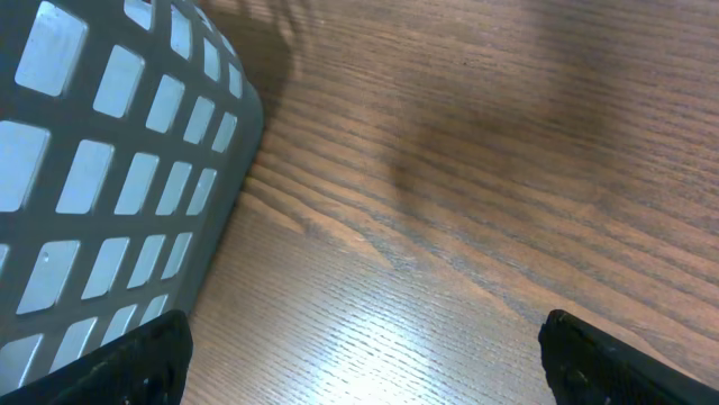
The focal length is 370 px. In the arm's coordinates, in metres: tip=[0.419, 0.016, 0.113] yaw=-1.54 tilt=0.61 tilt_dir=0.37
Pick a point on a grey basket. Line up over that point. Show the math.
Grey basket: pixel (130, 110)
Going straight down, the gripper lands at: (407, 286)
Error right in the picture ≈ -0.086 m
Error up in the picture ≈ 0.069 m
Picture right, in the arm's axes = (cos(yaw), sin(yaw)) = (cos(-1.54), sin(-1.54)) = (0.031, -1.000)
Picture up, in the arm's axes = (-sin(yaw), cos(yaw)) = (1.000, 0.031)
Move = error right * picture right + error up * picture up = -0.086 * (0.031, -1.000) + 0.069 * (1.000, 0.031) = (0.066, 0.088) m
Target = tip + move = (0.419, 0.016) + (0.066, 0.088) = (0.485, 0.104) m
Distance to move = sqrt(0.066^2 + 0.088^2) = 0.110 m
Lined up before the move (within 0.02 m)? 0.110 >= 0.02, so no
